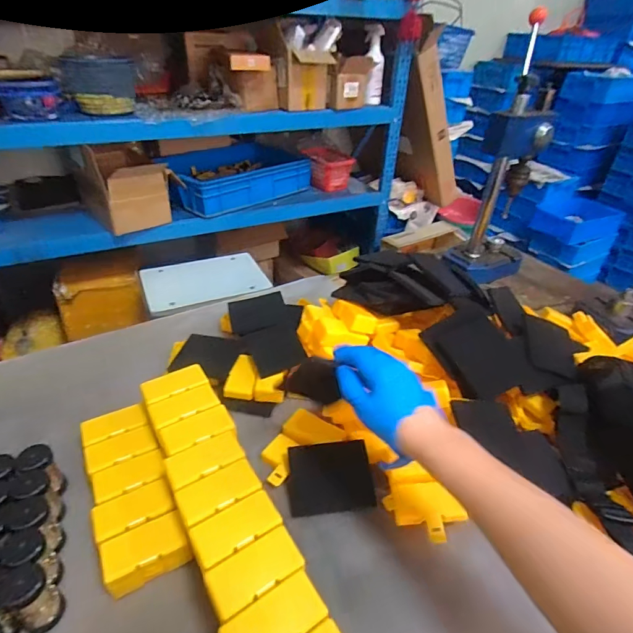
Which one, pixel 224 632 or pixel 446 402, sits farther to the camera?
pixel 446 402

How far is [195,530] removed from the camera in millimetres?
385

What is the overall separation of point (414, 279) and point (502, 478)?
352 millimetres

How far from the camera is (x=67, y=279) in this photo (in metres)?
1.291

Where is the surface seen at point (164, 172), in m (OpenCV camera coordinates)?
(-0.437, -0.414, 1.177)

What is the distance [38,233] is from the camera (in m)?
1.178

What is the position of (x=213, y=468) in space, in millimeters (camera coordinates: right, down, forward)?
(-111, 164, 441)

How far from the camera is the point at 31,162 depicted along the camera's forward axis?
5.811 ft

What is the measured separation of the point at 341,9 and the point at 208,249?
98.4cm

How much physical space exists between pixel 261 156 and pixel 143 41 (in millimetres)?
560

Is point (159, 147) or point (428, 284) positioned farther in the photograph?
point (159, 147)

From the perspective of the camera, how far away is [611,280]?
209.2cm

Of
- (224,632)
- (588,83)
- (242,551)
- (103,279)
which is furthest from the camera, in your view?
(588,83)

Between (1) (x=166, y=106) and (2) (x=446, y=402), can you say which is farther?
(1) (x=166, y=106)

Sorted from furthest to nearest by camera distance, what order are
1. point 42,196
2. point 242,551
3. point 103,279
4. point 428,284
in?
point 42,196, point 103,279, point 428,284, point 242,551

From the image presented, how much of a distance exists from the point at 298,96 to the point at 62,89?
63.3cm

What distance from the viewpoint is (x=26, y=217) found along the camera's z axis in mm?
1157

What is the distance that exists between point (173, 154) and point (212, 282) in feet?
1.983

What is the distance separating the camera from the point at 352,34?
4.430ft

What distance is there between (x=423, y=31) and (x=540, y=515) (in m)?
1.368

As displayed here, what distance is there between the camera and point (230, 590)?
34.7 cm

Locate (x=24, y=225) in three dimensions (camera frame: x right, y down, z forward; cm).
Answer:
(-83.1, -25.8, 116.6)

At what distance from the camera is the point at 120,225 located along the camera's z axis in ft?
3.836
